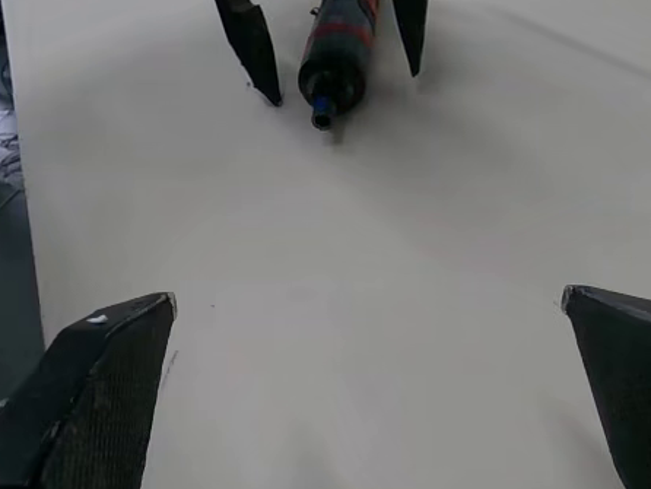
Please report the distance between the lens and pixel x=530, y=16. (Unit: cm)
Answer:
31.6 cm
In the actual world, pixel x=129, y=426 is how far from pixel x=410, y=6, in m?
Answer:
0.246 m
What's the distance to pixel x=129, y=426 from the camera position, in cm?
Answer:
7.7 cm
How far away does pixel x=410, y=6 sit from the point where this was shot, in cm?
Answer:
27.0 cm
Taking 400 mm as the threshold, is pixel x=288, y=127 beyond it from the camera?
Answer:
No
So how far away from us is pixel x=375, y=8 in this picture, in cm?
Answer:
33.1 cm
